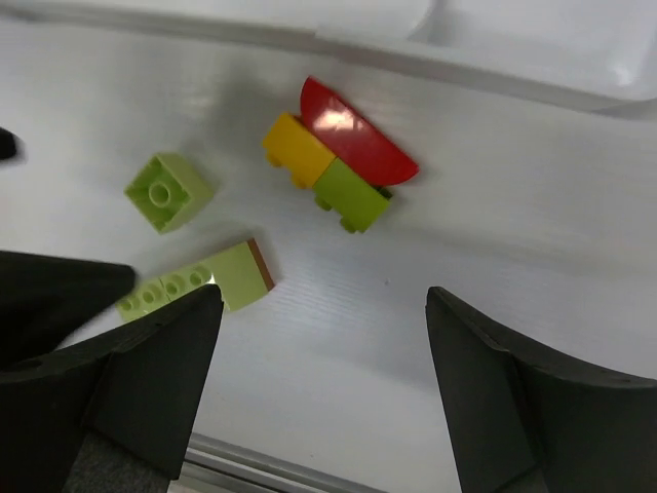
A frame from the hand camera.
Q: Is the yellow lego located at (293, 148) less than 10 centimeters away from the gripper tips or not?
A: Yes.
Q: Does the white tray located at (576, 53) lie left or right of the jaws?
A: right
Q: Give the along-axis distance from the fingertip plane to the white tray located at (576, 53). Measure in cm. Digits only.
A: 9.5
